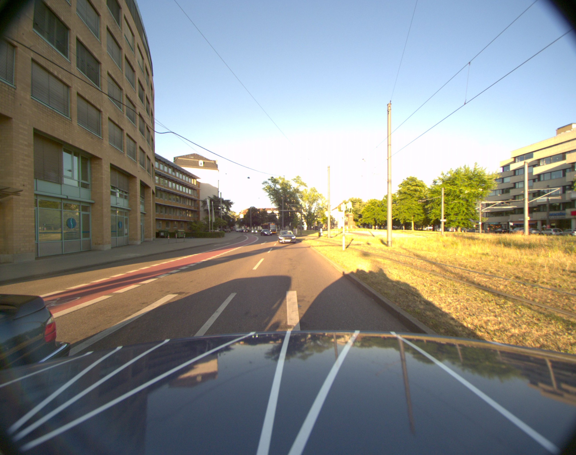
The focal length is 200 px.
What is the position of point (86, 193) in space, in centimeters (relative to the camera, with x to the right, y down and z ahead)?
(-1442, -257, 1441)

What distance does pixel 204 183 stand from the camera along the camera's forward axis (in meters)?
62.4

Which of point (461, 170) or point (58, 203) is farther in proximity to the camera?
point (461, 170)

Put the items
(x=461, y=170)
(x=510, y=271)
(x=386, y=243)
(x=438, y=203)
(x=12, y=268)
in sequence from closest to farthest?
(x=510, y=271)
(x=12, y=268)
(x=386, y=243)
(x=461, y=170)
(x=438, y=203)

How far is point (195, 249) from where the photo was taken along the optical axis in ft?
61.5

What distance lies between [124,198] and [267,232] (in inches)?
1165

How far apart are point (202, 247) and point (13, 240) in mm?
12615

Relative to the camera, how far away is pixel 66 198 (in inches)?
492

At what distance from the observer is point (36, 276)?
7.87 meters

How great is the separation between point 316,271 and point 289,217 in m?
66.6

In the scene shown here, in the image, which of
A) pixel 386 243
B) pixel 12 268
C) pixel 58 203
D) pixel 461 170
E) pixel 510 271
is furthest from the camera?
pixel 461 170

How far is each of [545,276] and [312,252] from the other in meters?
9.91

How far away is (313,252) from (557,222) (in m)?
78.6

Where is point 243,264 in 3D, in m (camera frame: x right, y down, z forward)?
(-2.20, 1.68, 9.79)

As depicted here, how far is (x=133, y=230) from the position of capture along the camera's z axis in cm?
2012

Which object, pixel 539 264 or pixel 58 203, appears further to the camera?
pixel 58 203

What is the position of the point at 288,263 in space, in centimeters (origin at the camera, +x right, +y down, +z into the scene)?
(-4, 161, 971)

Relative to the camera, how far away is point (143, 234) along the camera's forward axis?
81.8 feet

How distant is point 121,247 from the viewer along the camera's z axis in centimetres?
1834

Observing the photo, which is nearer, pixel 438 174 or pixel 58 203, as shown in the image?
pixel 58 203

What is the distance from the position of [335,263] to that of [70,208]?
63.0 ft

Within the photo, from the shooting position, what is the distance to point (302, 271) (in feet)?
26.0

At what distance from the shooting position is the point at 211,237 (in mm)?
35565
